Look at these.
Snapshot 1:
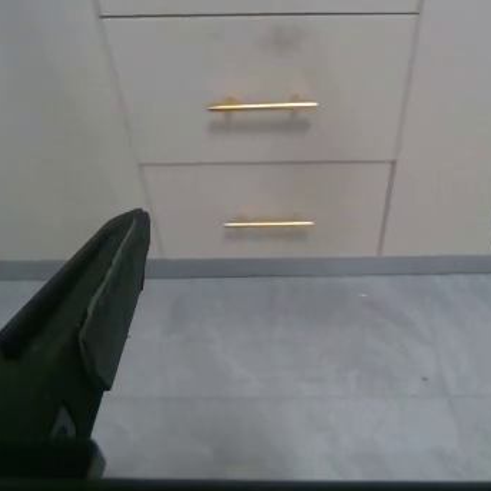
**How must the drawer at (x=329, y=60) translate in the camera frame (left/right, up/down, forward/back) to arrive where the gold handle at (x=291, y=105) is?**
left 0.054 meters, then down 0.055 meters, then forward 0.026 meters

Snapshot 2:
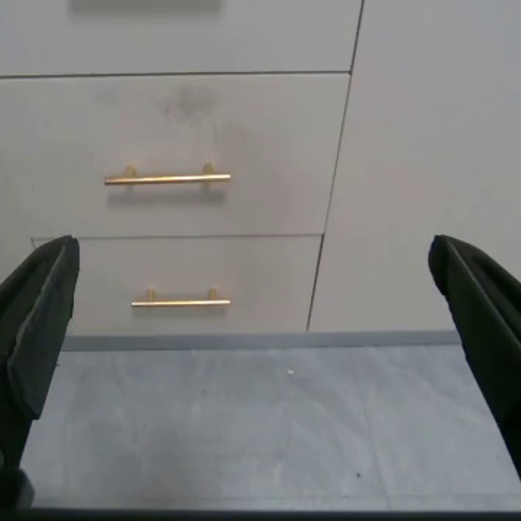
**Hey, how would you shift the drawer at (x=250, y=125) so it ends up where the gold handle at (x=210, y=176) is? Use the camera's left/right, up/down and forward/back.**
left 0.048 meters, then down 0.055 meters, then forward 0.025 meters

